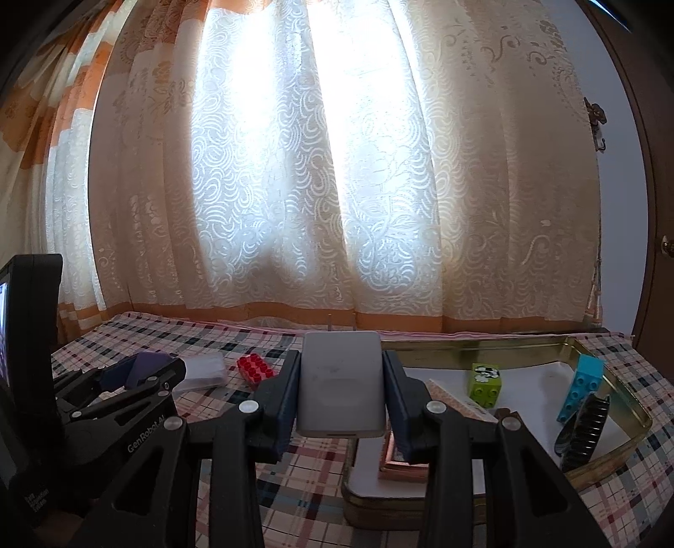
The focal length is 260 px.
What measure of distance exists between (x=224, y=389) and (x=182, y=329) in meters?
0.24

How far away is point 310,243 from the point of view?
0.39m

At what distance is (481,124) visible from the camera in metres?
0.28

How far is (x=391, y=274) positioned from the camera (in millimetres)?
382

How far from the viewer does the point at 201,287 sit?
0.46m

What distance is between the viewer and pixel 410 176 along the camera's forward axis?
0.32 metres

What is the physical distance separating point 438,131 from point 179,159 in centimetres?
44.9

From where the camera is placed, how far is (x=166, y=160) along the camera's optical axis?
0.37 metres

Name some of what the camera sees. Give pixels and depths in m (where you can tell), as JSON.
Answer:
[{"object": "flat grey slab", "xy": [342, 383], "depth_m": 0.100}, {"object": "purple block", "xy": [148, 364], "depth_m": 0.155}, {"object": "gold metal tin", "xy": [623, 401]}, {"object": "light blue brick", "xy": [581, 385]}, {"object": "green brick", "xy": [486, 384], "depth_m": 0.214}, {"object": "black comb-like clip", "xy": [588, 428]}]

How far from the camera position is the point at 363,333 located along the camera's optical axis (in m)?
0.12

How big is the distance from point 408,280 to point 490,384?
0.20 meters

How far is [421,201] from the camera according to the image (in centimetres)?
33.2

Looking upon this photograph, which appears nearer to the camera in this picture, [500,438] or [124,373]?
[500,438]

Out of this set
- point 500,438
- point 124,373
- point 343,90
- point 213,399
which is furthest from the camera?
point 343,90

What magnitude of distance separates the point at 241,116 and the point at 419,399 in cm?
48.5

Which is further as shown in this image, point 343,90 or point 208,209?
point 208,209

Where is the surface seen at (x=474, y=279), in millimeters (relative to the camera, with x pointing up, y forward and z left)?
(17, 361, -207)

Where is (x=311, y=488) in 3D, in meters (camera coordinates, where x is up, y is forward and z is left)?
(-0.154, 0.158, 0.022)
